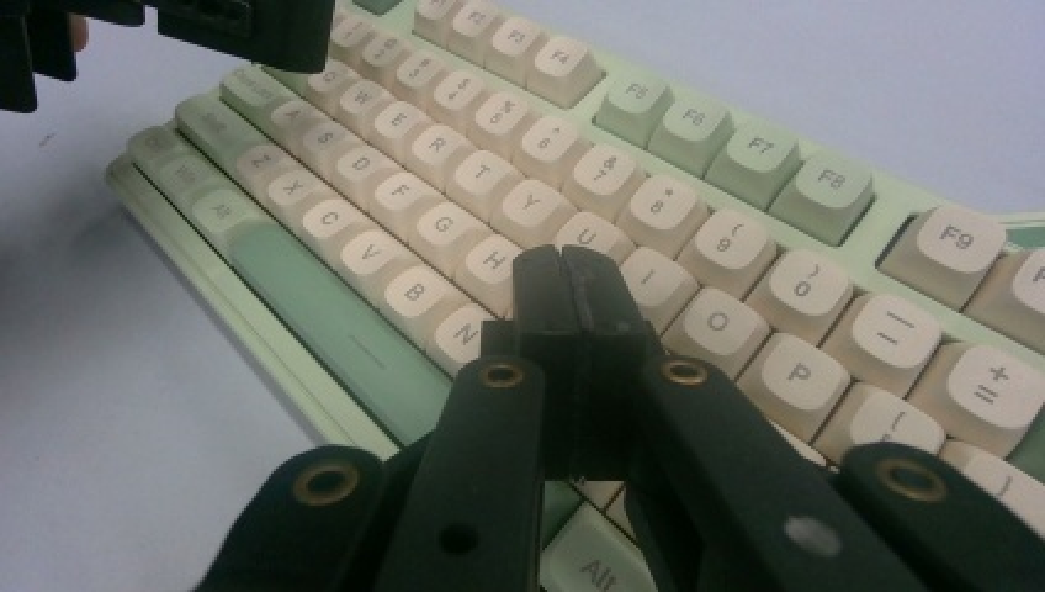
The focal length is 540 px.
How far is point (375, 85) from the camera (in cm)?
17.6
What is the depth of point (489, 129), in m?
0.156
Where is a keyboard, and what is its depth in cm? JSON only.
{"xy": [343, 191], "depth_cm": 16.1}
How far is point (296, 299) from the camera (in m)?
0.139
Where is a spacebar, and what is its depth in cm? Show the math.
Pixel: (378, 366)
Edge pixels: (313, 354), (365, 302)
Apparent size = sqrt((365 - 313)**2 + (354 - 302)**2) = 74 px
Physical size ~ 1.8 cm
Depth = focal length * physical size / apparent size = 540 * 1.8 / 74 = 13.1 cm
